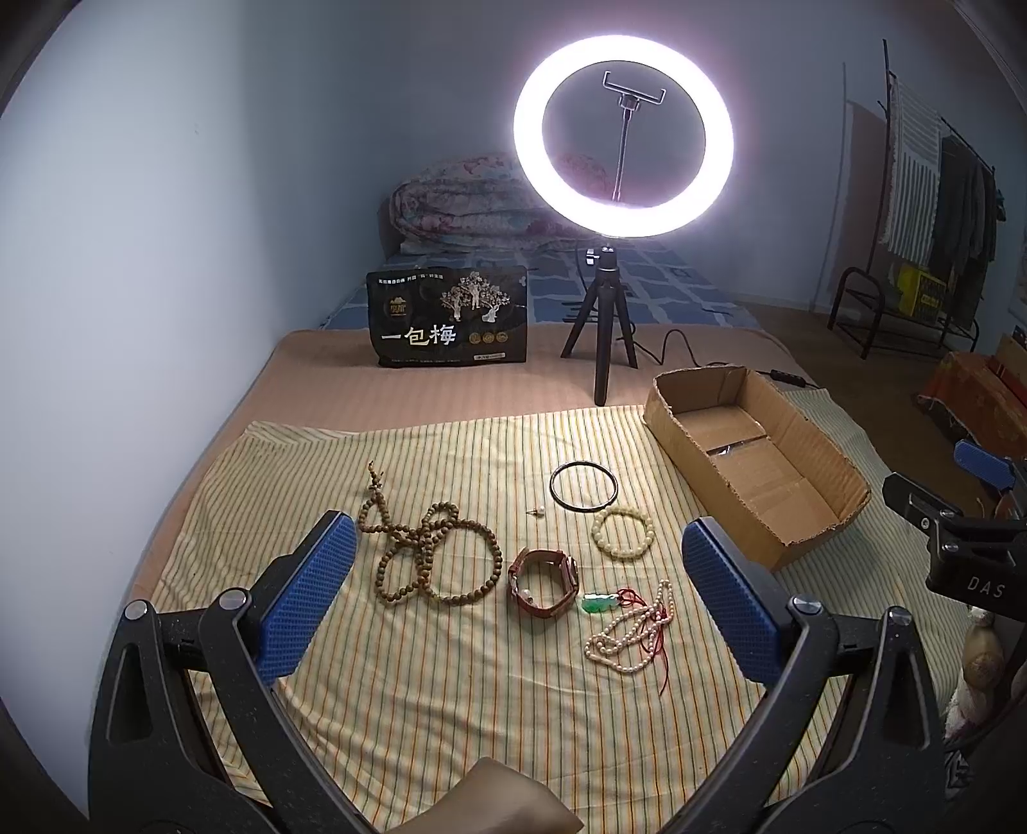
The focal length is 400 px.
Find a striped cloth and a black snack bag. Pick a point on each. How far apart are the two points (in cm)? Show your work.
Striped cloth: at (401, 696), depth ≈ 22.0 cm
Black snack bag: at (425, 314), depth ≈ 54.8 cm
Difference in the image plane ≈ 34.4 cm
Depth difference = 54.8 − 22.0 = 32.8 cm
Total distance = √(difference in the image plane² + depth difference²) = √(34.4² + 32.8²) = 47.5 cm
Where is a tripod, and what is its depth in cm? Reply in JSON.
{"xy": [608, 290], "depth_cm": 48.3}
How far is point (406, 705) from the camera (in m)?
0.214
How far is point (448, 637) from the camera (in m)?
0.263
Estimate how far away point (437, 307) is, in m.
0.546
